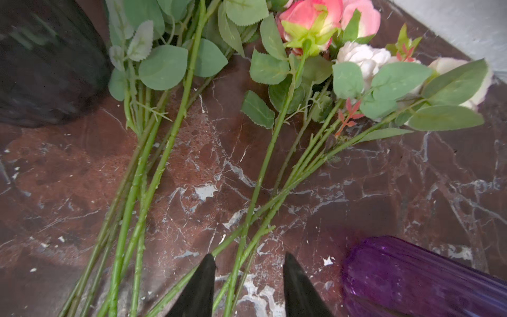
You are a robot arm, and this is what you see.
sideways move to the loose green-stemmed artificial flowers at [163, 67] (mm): left by 66
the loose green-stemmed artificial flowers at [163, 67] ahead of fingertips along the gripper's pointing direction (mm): 100
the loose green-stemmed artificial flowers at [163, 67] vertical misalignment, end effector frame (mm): up by 85
